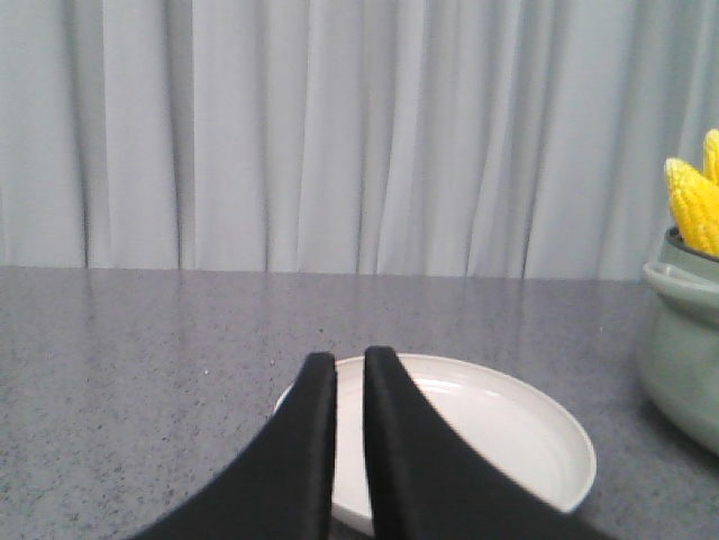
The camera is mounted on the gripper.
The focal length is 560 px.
**Going by the picture, should the cream plate at (508,421) be shifted right or left to make it less off-centre?**
left

**If a pan meant to centre the cream plate at (508,421) went the right way but far too far, which edge of the view would the cream plate at (508,421) drift toward, left or right?**
left

**Pushing it toward the image centre, which direction does the grey-green pot at (680,334) go: left or right?**
left

